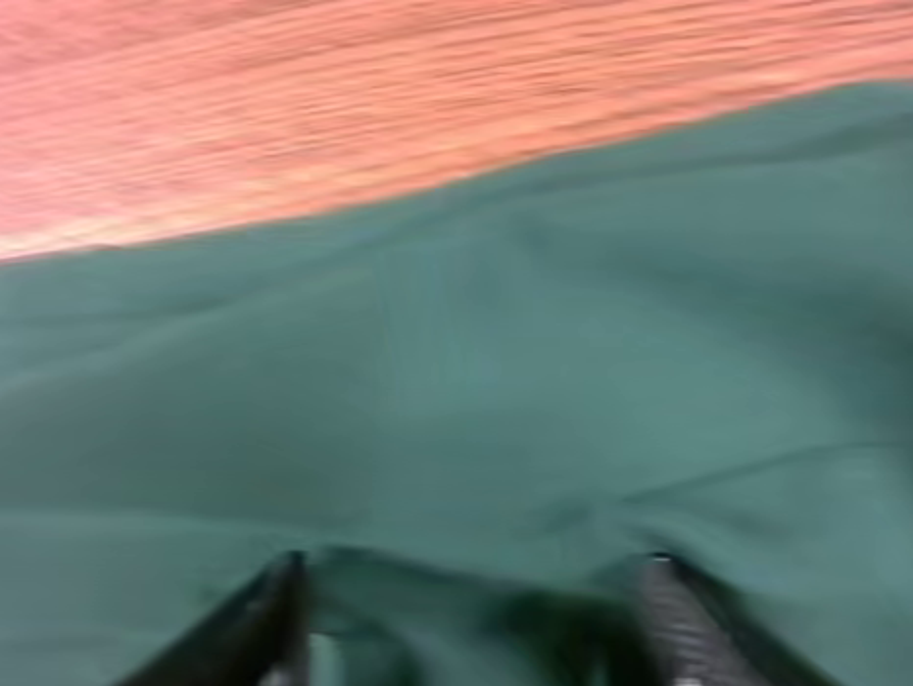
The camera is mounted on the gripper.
What's the image-vertical offset of the green cloth at 729,342 from the gripper's line in the wrist camera? Reply in plain English.
To line the gripper up with the green cloth at 729,342 in its own frame, it must move 1.1 inches up.
Left/right offset of the green cloth at 729,342 with respect to the end effector? Reply in plain English.
Centering the tool tip on the green cloth at 729,342 calls for a sideways translation of 1.5 inches right.
What's the forward offset of the green cloth at 729,342 from the fingertips along the tool axis? Reply in plain English.
In the pointing direction, the distance still to close between the jaws and the green cloth at 729,342 is 0.9 inches.
